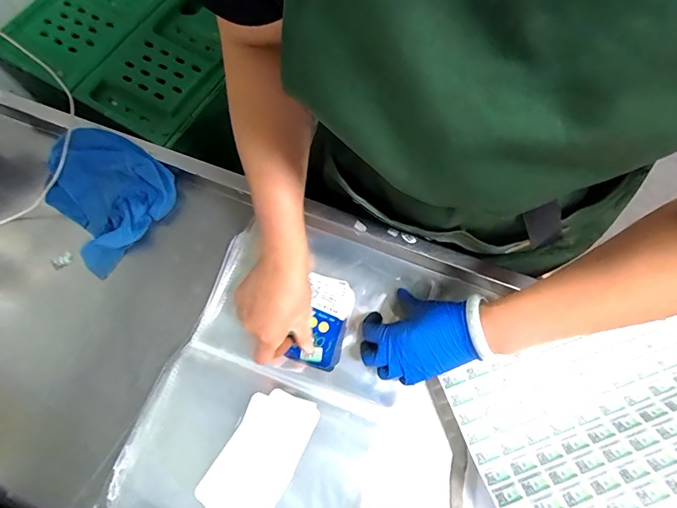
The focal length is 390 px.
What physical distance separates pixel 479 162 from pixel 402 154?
4.7 centimetres

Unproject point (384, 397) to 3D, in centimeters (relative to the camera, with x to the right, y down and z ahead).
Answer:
(5.5, 17.2, 46.8)

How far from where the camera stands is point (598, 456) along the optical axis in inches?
15.10

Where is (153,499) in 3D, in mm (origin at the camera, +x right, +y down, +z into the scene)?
(-196, 260, 414)

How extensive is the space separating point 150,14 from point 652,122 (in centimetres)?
75.1

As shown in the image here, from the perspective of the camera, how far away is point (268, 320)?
405 millimetres

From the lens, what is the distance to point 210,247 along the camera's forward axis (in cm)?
52.6

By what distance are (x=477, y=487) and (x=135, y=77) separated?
73.4cm

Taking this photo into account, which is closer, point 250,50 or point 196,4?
point 250,50

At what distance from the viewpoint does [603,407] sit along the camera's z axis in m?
0.416

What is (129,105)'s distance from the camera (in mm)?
612

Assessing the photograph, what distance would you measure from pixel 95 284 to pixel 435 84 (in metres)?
0.505

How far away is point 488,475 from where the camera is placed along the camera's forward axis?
400 mm

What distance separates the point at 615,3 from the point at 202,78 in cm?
59.0

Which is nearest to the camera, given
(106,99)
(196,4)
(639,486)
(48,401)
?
(639,486)

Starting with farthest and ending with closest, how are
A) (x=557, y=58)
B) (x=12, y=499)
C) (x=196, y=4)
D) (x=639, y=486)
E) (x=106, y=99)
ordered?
(x=196, y=4), (x=106, y=99), (x=12, y=499), (x=639, y=486), (x=557, y=58)

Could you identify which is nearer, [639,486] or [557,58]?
[557,58]

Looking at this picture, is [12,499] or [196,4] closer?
[12,499]

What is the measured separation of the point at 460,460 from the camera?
471 mm

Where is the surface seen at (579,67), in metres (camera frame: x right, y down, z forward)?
(0.114, -0.088, 0.185)

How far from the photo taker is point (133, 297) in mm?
502

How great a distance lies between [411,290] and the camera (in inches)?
20.07

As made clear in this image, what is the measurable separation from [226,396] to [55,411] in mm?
230
